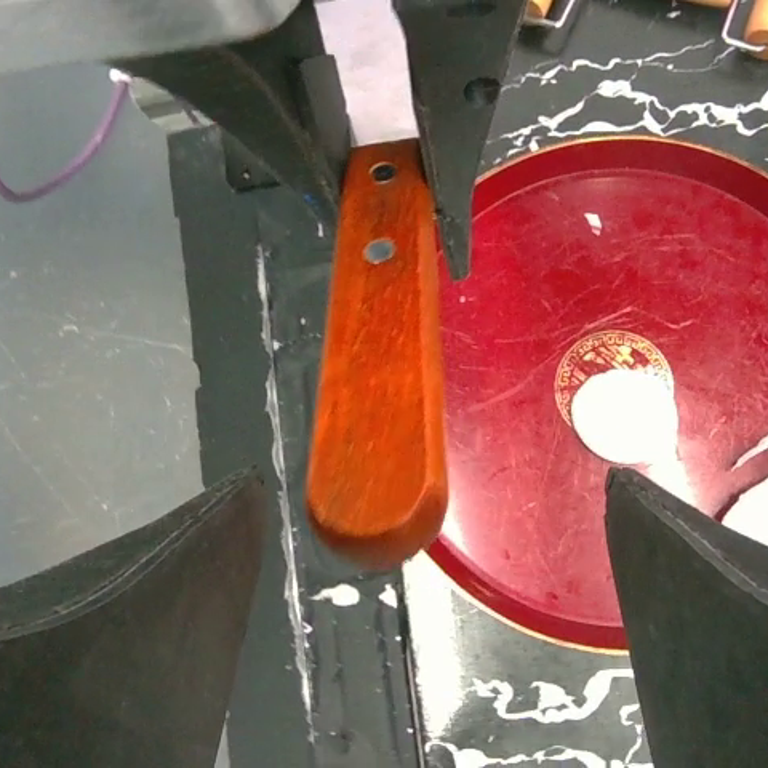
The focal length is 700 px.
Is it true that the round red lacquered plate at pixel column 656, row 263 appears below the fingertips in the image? no
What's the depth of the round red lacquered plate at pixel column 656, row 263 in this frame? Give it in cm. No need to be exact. approximately 43 centimetres
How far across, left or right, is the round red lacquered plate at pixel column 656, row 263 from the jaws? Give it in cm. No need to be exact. 14 centimetres right
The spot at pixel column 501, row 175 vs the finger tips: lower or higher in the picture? higher
